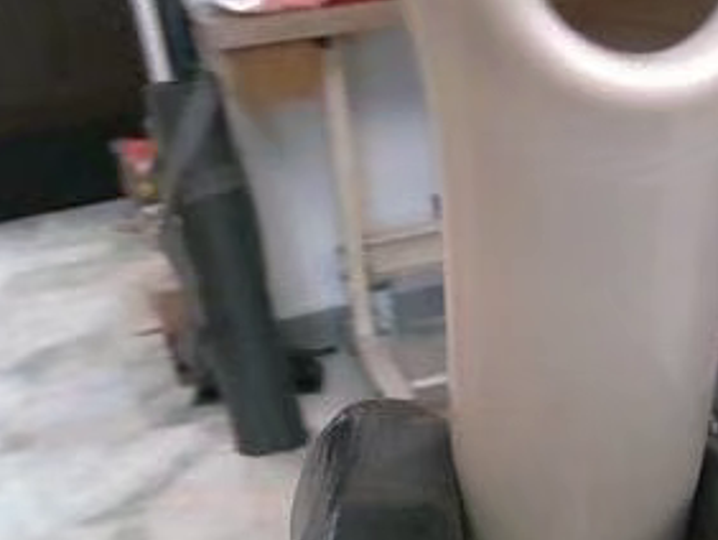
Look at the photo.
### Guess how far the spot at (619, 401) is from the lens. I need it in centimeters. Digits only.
7.1

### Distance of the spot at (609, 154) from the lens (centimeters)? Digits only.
6.3

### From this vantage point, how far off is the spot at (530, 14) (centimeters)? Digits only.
6.1

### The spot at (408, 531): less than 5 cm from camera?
no

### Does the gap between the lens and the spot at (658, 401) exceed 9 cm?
no

